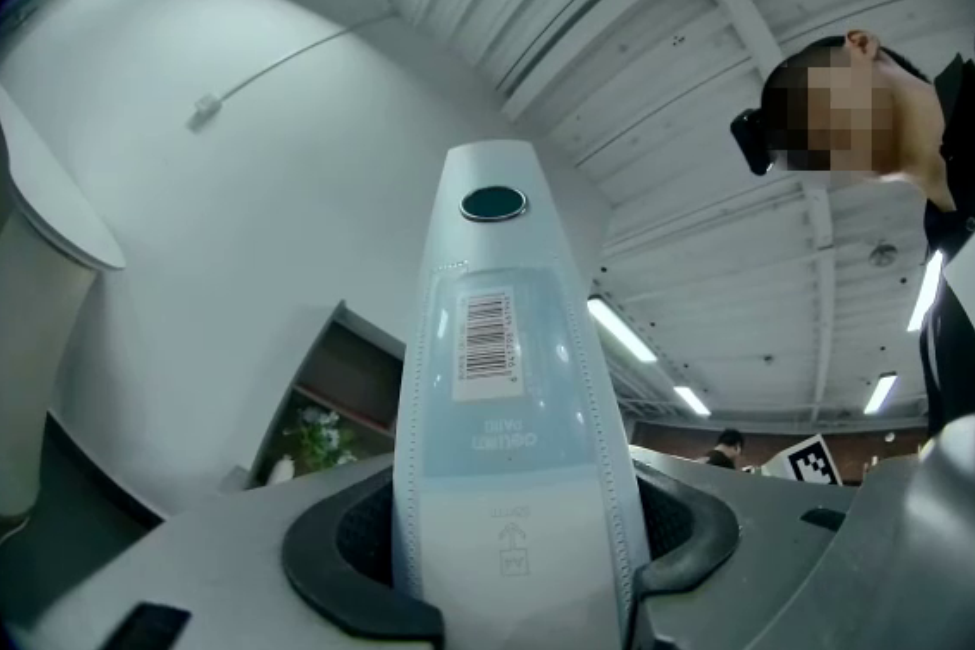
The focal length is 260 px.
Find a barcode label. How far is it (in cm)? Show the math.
Pixel: (488, 350)
Edge pixels: (480, 293), (489, 396)
Size in the image = sqrt((489 - 480)^2 + (396 - 293)^2) = 103 px
Actual size ≈ 4.0 cm
Distance from the camera = focal length * actual size / size in the image = 260 * 4.0 / 103 = 10.1 cm
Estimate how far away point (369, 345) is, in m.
0.799
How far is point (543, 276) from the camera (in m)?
0.105
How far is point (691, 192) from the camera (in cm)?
139.5
